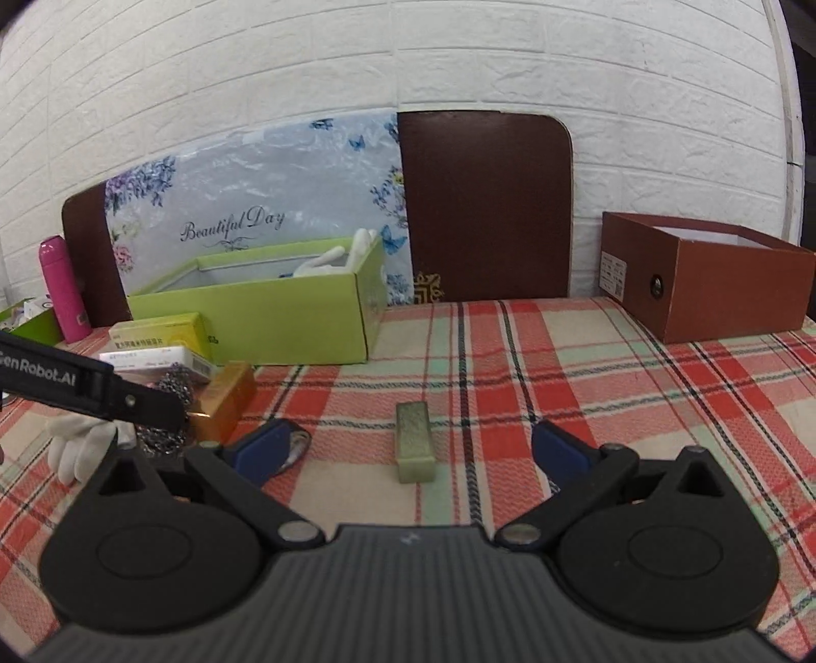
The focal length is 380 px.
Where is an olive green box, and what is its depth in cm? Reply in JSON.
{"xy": [416, 441], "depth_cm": 23.3}
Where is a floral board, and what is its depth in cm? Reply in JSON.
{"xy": [245, 214], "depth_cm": 46.0}
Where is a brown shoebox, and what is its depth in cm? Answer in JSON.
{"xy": [714, 278], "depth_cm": 29.3}
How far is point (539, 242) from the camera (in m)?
0.457
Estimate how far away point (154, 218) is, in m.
0.462
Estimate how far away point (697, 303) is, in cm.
30.6
